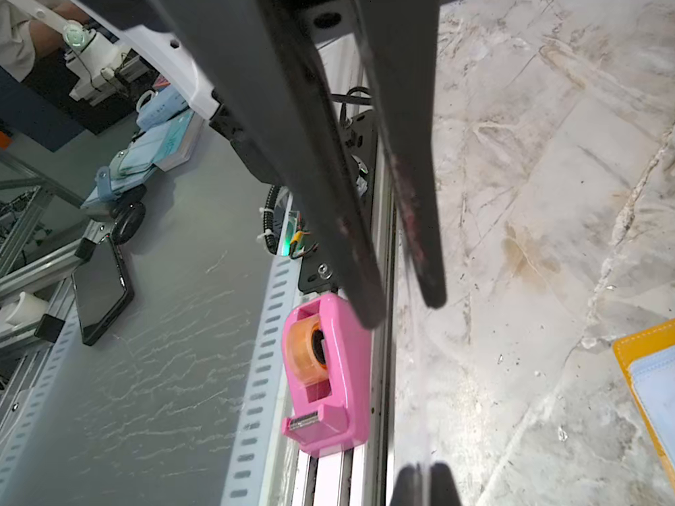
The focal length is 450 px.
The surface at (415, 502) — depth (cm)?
8.1 centimetres
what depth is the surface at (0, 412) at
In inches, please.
26.4 inches
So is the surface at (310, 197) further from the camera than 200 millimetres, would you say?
no
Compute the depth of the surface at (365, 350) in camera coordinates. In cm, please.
34.4 centimetres
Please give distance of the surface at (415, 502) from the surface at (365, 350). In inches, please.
10.4 inches
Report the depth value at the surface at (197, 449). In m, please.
0.414 metres
